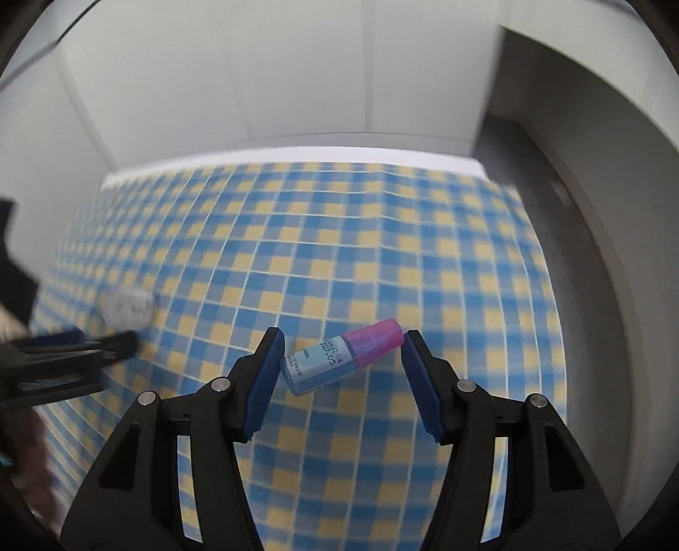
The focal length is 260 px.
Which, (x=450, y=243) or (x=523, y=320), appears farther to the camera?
(x=450, y=243)

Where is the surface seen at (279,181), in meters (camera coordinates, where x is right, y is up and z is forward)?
(-0.071, 0.102, 0.290)

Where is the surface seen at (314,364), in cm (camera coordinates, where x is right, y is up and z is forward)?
(-1.0, -3.8, 9.9)

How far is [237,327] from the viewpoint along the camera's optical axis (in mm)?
205

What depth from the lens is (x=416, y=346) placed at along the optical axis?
97 mm

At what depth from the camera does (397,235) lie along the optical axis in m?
0.244

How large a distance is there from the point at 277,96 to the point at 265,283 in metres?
0.847

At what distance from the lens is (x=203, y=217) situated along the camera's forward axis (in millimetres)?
272

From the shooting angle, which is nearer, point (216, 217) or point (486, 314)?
point (486, 314)

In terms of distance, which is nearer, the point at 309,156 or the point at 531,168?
the point at 309,156

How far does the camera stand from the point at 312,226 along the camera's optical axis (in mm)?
254

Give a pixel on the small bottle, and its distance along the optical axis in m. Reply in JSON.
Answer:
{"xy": [341, 360], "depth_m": 0.102}

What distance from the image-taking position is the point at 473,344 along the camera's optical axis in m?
0.188

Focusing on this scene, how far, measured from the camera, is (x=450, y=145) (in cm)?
90.1

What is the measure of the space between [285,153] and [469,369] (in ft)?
1.048

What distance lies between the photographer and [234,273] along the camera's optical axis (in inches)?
9.13

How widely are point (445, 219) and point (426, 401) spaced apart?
8.60 inches

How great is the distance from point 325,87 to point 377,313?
84.8cm
